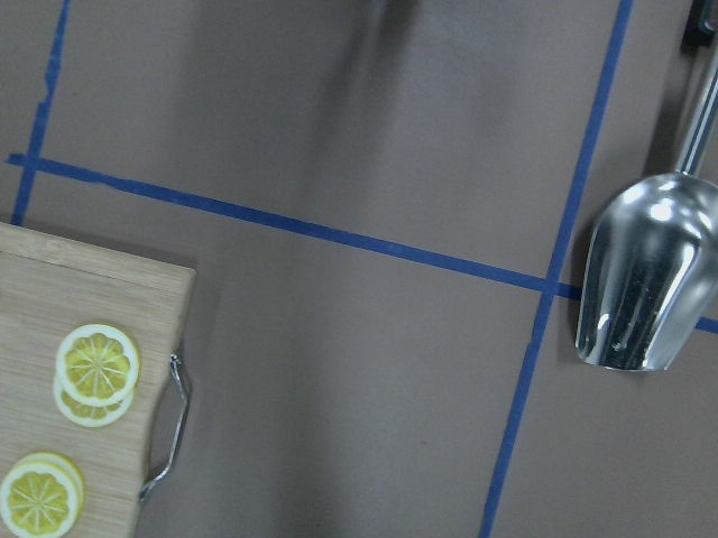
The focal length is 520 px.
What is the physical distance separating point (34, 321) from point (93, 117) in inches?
6.15

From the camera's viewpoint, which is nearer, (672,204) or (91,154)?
(672,204)

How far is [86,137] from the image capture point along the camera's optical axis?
0.387 metres

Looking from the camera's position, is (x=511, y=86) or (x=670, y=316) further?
(x=511, y=86)

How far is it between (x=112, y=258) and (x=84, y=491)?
17.3cm

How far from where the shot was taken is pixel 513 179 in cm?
39.0

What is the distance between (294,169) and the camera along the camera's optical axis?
38.8 centimetres

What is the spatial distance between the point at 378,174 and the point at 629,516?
12.88 inches

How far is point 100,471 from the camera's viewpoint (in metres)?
0.379

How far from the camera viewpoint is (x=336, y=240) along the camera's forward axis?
1.282 feet

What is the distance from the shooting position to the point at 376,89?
15.21 inches

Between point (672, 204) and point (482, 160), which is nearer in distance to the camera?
point (672, 204)

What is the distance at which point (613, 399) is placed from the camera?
0.396 m

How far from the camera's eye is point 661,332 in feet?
1.200

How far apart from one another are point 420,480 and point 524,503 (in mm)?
83

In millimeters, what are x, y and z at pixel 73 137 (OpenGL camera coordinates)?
(-214, 97, -387)

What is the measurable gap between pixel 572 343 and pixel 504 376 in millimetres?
57

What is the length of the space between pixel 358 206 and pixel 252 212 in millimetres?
79

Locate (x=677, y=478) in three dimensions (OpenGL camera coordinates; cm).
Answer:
(24.5, -16.3, -39.9)

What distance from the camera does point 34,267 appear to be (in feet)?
1.229

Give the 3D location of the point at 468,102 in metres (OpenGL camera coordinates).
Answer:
(0.081, 0.123, -0.387)
